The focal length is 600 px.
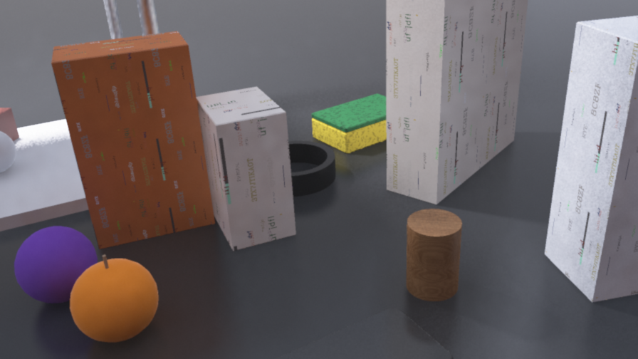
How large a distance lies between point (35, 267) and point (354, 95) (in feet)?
1.843

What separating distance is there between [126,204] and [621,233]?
0.403m

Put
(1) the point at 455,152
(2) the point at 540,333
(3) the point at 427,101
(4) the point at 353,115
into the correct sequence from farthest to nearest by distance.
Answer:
1. (4) the point at 353,115
2. (1) the point at 455,152
3. (3) the point at 427,101
4. (2) the point at 540,333

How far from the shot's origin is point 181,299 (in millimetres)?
473

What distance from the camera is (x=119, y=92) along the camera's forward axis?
0.495 m

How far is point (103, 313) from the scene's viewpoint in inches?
15.81

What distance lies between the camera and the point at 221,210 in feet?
1.783

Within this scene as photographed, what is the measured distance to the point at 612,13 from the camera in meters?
1.300

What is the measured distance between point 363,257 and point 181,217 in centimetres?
17.7

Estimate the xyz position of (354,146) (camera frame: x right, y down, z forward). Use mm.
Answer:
(43, -39, 709)

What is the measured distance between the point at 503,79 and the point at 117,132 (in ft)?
1.312

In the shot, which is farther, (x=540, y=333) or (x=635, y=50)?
(x=540, y=333)

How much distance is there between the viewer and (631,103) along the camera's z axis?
374 millimetres

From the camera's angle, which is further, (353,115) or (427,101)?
(353,115)

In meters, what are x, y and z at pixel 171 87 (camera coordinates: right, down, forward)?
(-0.125, -0.078, 0.508)

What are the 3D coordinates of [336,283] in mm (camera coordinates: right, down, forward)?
(14, 83, 482)

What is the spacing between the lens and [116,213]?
0.537m

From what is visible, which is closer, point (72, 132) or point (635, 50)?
point (635, 50)

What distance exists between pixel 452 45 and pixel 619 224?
21.0 cm

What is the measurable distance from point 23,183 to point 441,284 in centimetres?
46.5

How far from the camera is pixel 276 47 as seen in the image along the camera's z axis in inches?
46.78

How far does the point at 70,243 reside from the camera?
0.456m

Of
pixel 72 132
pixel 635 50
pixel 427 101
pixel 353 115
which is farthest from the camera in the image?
pixel 353 115
